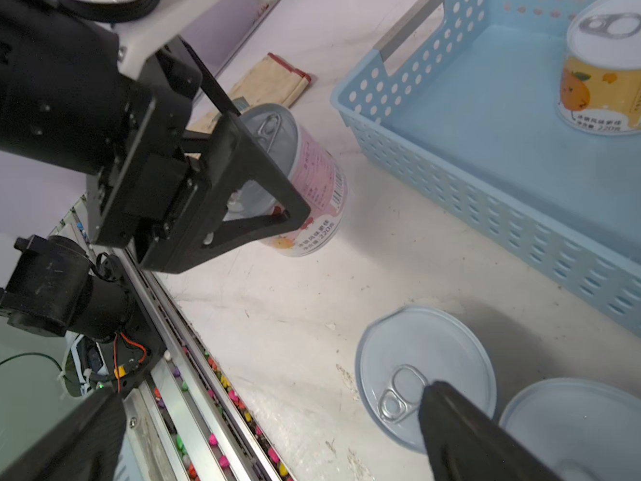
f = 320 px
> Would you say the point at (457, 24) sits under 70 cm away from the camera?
Yep.
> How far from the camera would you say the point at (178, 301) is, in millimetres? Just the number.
378
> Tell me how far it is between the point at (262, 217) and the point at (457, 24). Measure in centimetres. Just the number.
30.8
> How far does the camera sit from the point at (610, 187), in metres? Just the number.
0.272
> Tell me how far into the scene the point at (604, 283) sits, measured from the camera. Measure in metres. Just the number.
0.207
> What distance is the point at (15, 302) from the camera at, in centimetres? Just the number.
26.2
